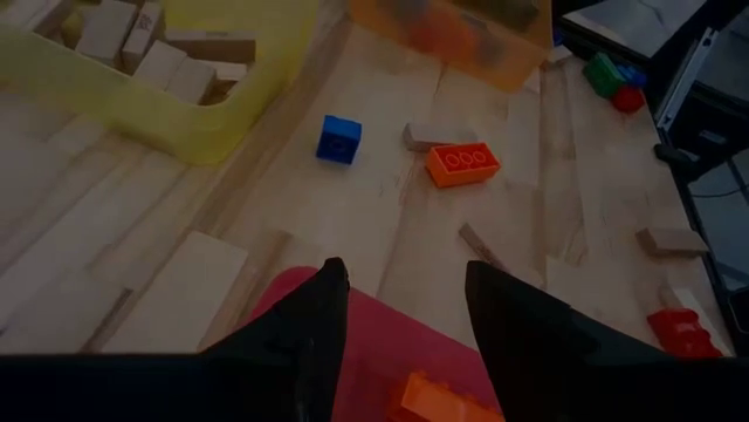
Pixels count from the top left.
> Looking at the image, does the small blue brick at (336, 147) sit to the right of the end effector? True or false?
false
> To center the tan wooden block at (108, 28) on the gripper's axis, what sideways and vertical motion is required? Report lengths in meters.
The alignment correction needed for the tan wooden block at (108, 28) in the gripper's frame is 0.22 meters to the left and 0.09 meters up.
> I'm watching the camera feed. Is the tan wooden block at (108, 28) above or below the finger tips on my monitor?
The tan wooden block at (108, 28) appears above the finger tips in the image.
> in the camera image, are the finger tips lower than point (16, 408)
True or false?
False.
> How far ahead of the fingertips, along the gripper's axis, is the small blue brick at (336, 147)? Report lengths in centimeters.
Only counting the approach direction, the small blue brick at (336, 147) is forward of the fingertip plane by 22 centimeters.
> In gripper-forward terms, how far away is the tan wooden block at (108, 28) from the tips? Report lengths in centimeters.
The forward offset of the tan wooden block at (108, 28) from the gripper's fingertips along the approach axis is 23 centimeters.
